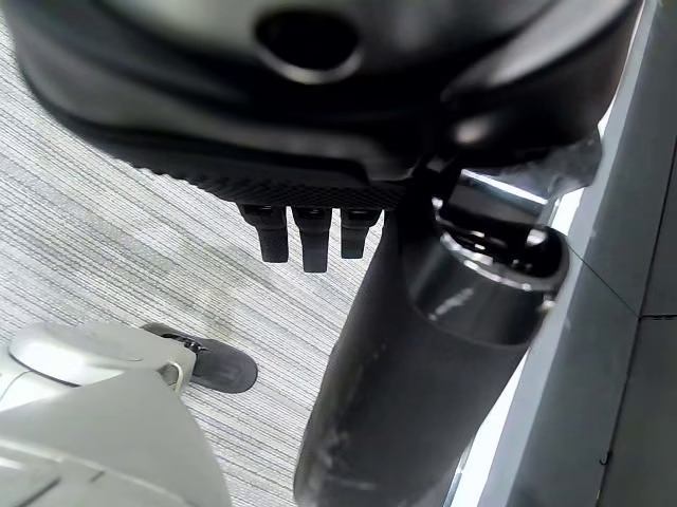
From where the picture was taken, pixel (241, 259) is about 56.2 cm away.
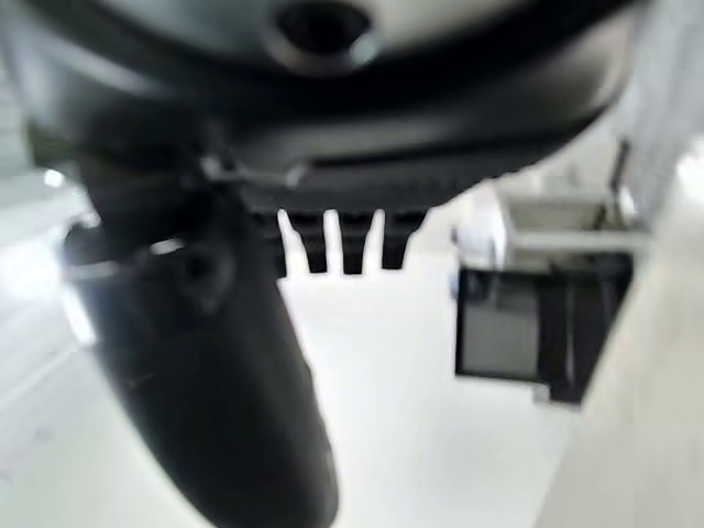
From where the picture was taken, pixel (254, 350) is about 6.4 cm away.
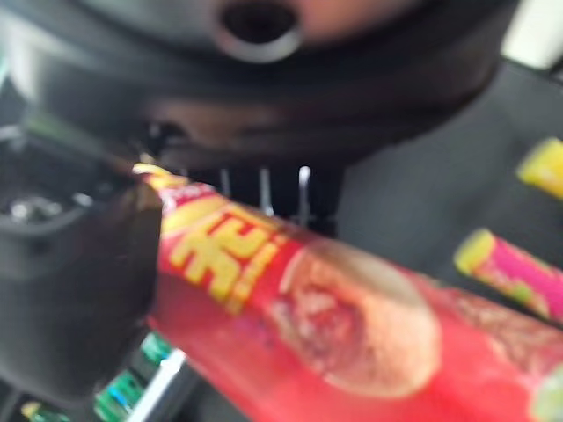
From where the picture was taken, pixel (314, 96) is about 4.8 cm away.
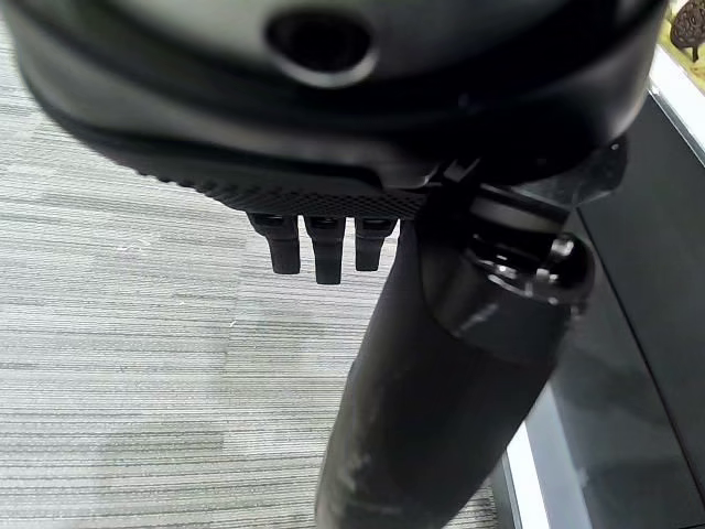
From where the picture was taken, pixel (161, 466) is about 52.1 cm away.
